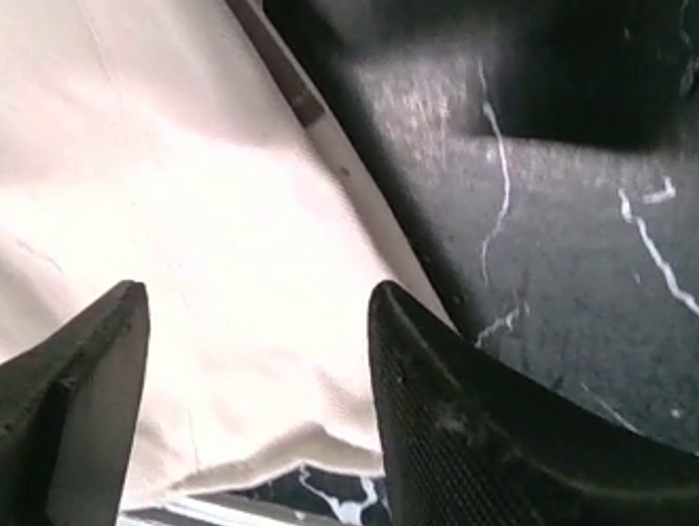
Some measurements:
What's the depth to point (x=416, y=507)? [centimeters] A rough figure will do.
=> 11 centimeters.
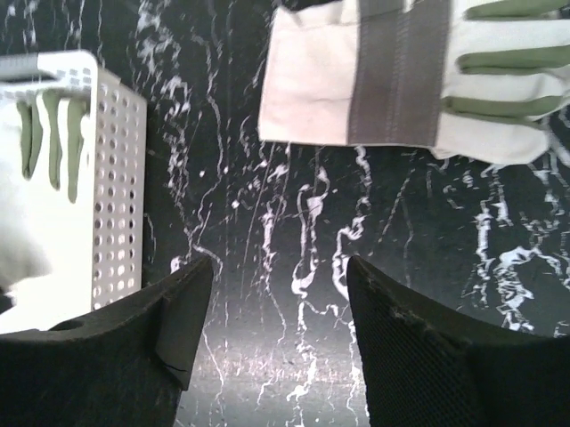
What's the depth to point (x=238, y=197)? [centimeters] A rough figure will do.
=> 35 centimeters.
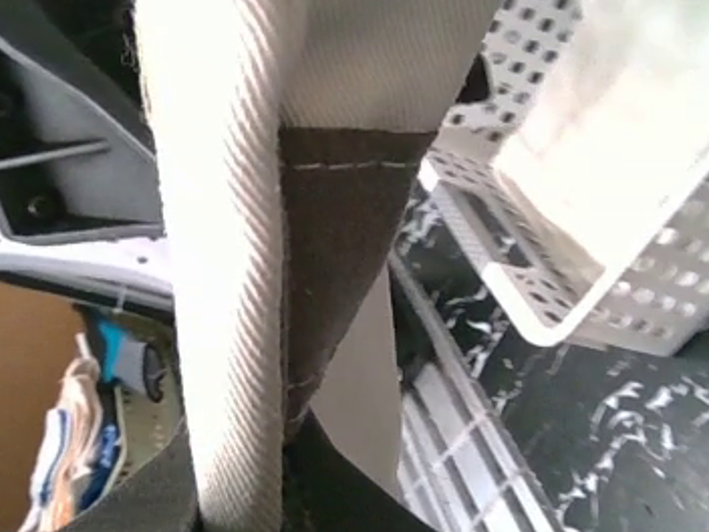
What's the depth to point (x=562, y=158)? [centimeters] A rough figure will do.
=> 45 centimeters.
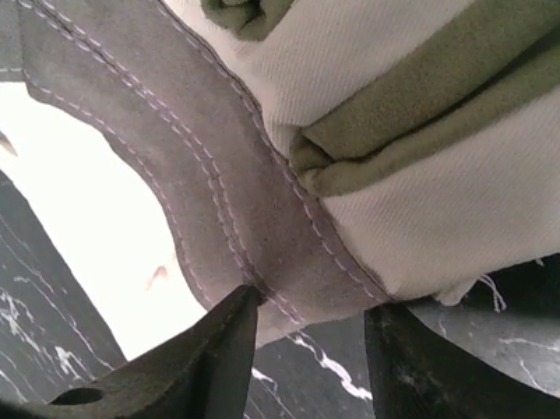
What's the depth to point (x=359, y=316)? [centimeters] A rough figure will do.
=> 16 centimeters.
